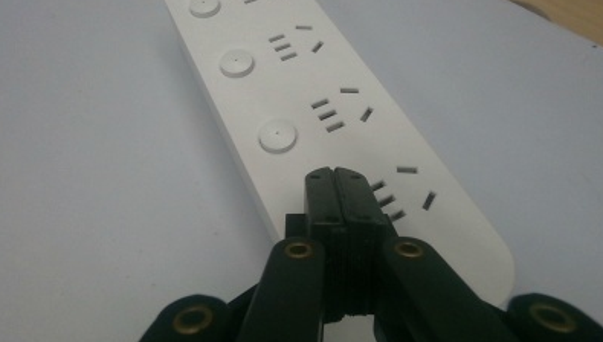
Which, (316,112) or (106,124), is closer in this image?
(316,112)

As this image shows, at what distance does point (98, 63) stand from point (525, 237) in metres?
0.234

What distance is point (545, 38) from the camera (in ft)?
0.651

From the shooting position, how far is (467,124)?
0.171m

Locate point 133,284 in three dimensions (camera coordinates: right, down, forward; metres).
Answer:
(-0.068, 0.046, 0.132)

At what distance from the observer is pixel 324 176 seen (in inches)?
3.73

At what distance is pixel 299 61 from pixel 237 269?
9.2cm

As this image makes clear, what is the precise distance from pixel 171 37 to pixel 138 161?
0.083m

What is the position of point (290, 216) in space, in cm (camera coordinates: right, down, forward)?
(-0.3, 1.2, 8.9)

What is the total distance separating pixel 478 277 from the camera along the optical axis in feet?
0.343

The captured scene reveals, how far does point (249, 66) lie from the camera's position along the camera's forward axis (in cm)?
14.1

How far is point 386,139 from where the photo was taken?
128 millimetres

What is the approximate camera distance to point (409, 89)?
7.11 inches

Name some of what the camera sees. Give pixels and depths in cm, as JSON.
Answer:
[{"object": "power strip", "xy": [332, 107], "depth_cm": 13.4}]

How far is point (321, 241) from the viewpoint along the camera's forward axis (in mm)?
72

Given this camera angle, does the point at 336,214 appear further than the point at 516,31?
No
